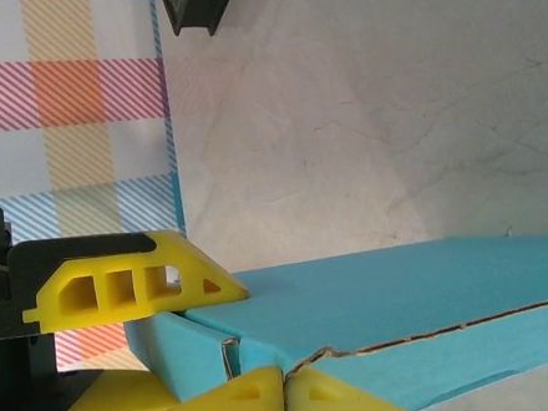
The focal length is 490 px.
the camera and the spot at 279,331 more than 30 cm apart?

no

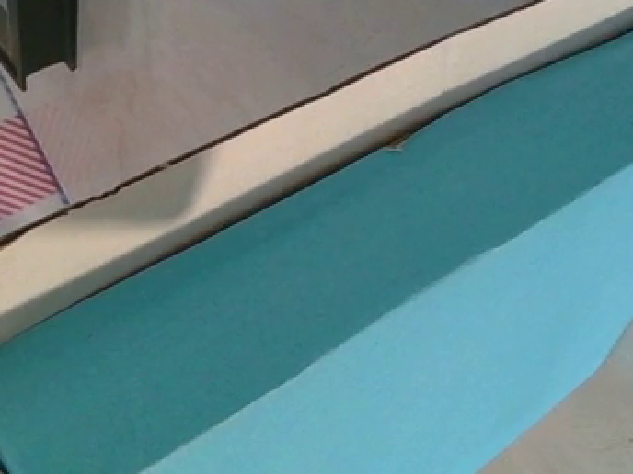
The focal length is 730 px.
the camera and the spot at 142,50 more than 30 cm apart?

yes

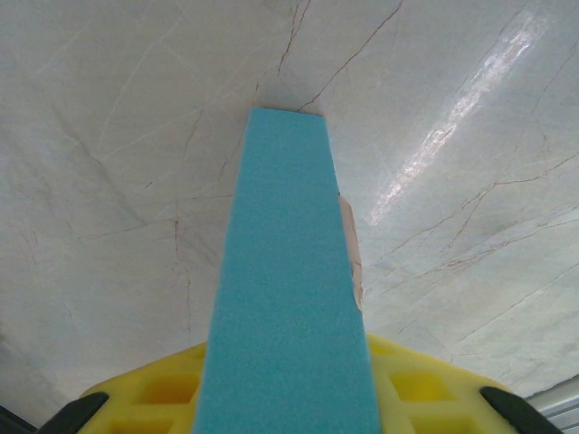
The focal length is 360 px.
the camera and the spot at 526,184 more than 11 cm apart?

yes

